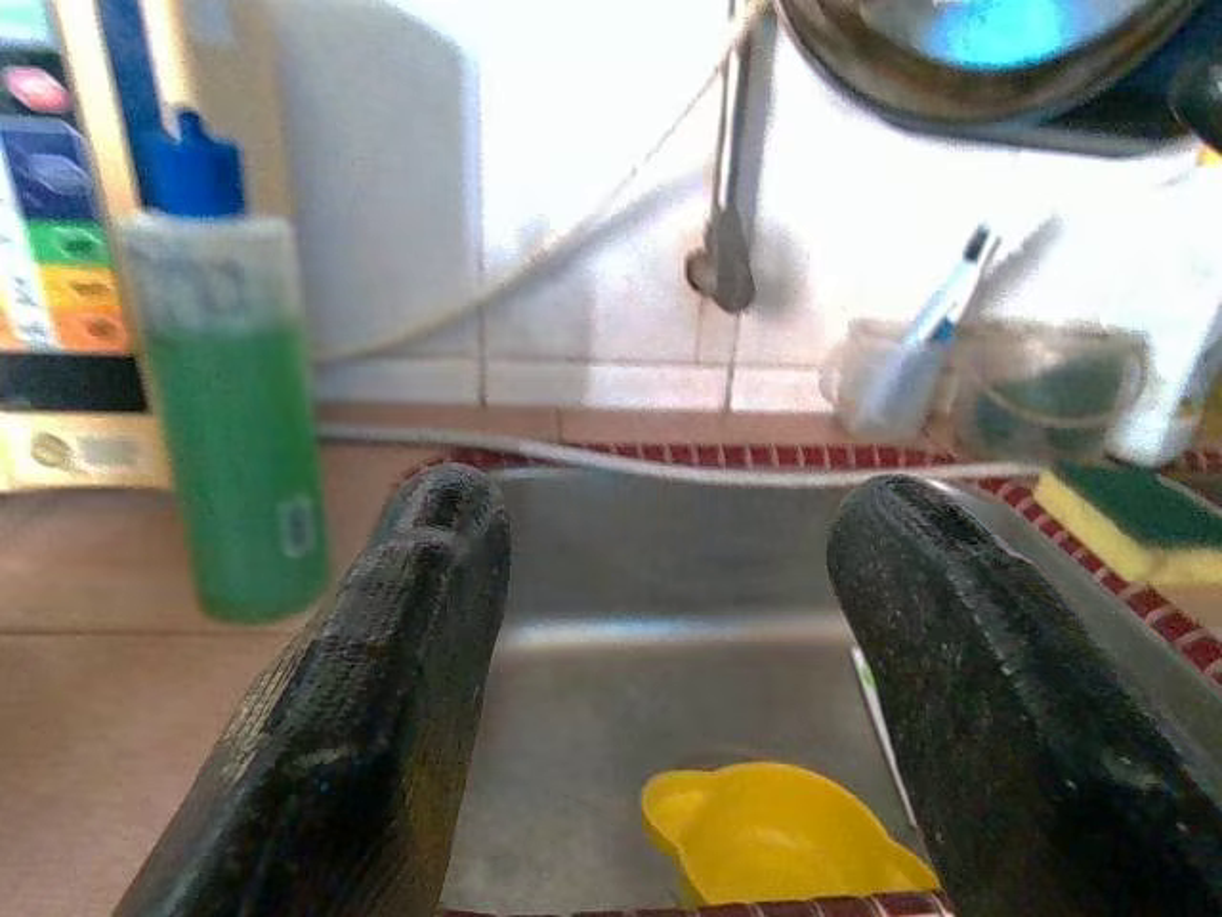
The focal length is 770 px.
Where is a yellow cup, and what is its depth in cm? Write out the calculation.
Position in the image: (774, 843)
Edges: (651, 839), (883, 825)
Size in the image = sqrt((883 - 651)^2 + (839 - 825)^2) = 232 px
Physical size ≈ 11.6 cm
Depth = focal length * physical size / size in the image = 770 * 11.6 / 232 = 38.5 cm
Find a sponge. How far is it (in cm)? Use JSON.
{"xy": [1135, 516], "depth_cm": 43.2}
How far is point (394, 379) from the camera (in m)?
0.556
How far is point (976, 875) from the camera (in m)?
0.069
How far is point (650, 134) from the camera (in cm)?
50.6
